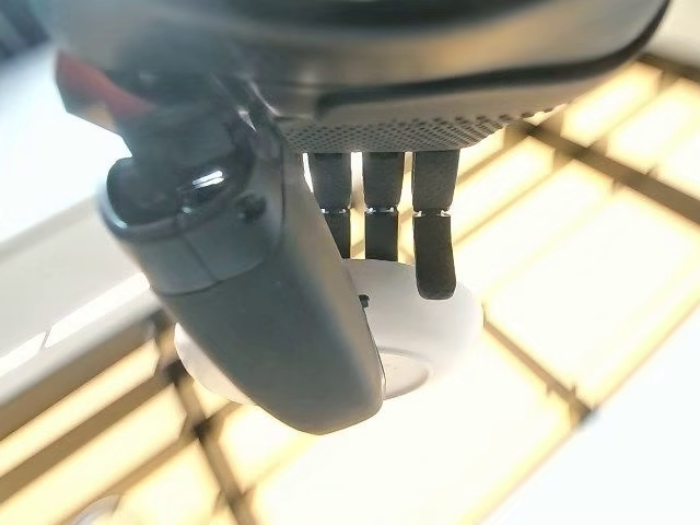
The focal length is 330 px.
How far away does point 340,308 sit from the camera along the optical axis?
0.241 ft

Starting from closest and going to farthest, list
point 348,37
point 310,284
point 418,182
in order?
point 348,37, point 310,284, point 418,182

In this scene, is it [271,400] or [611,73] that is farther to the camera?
[271,400]

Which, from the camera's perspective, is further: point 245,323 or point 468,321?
point 468,321

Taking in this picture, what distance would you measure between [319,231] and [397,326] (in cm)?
8.4

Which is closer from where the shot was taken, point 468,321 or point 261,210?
point 261,210

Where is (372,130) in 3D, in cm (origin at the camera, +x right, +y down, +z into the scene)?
(0.5, -2.9, 6.7)

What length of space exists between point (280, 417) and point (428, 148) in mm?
78

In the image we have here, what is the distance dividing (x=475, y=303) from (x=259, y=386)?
0.373 ft

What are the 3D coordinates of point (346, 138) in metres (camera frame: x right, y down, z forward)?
(-0.001, -0.029, 0.071)

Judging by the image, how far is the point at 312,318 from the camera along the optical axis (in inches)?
2.67

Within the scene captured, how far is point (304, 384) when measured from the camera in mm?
77

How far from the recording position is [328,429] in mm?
90

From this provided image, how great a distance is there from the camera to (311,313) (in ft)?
0.22

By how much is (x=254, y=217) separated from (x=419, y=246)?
95 mm

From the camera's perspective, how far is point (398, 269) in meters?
0.14

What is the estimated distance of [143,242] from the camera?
0.05 metres

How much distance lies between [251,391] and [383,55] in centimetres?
7.0

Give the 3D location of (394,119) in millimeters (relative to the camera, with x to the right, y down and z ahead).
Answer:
(8, -29, 62)

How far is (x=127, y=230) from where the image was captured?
0.05m

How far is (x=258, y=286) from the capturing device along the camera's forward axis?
60 millimetres

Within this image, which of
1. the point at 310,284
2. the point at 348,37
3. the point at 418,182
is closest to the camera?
the point at 348,37

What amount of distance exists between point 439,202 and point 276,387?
9.8cm
